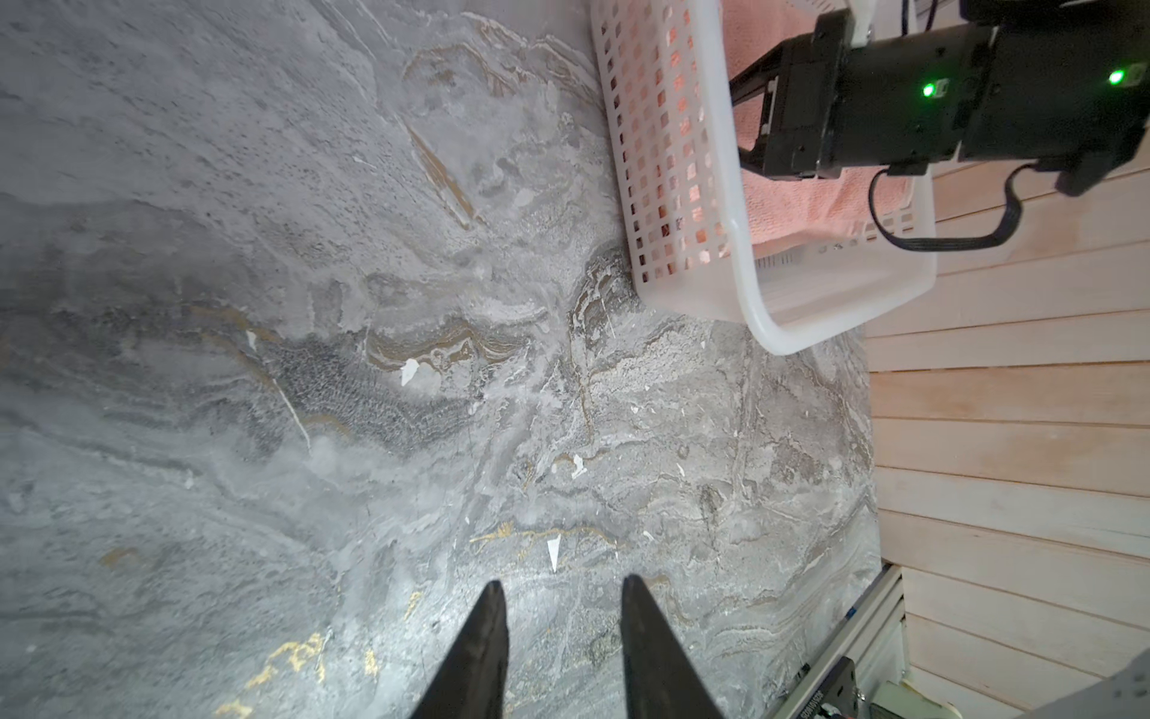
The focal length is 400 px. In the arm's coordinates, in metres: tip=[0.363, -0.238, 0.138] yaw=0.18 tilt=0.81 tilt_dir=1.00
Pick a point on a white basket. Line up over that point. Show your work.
White basket: at (656, 88)
Where the gripper would land: (409, 502)
Error right in the image ~ 0.115 m
Error up in the image ~ 0.214 m
Image right, in the arm's axes = (cos(yaw), sin(yaw)) = (cos(0.18), sin(0.18)) = (0.984, 0.179)
Image up, in the arm's axes = (-sin(yaw), cos(yaw)) = (-0.179, 0.984)
Move = error right * image right + error up * image up = 0.115 * (0.984, 0.179) + 0.214 * (-0.179, 0.984) = (0.075, 0.231) m
New position = tip + move = (0.363, -0.238) + (0.075, 0.231) = (0.438, -0.007) m
Length of the move = sqrt(0.075**2 + 0.231**2) = 0.243 m
Lined up already (within 0.02 m)? 0.243 >= 0.02, so no
